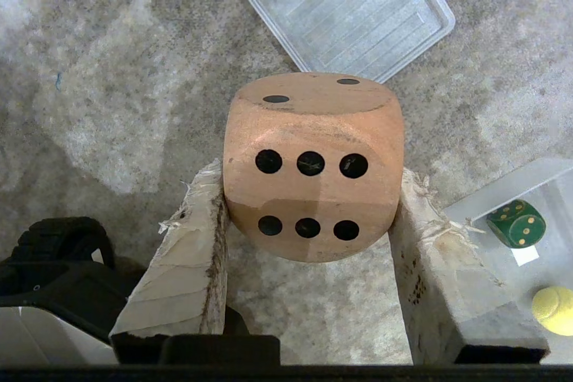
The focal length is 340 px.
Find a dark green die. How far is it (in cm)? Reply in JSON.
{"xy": [516, 223], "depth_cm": 42.5}
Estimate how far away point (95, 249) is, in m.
0.490
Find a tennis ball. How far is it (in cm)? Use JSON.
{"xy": [561, 310], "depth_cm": 46.5}
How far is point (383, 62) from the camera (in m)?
0.427
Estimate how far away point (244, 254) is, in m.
0.506
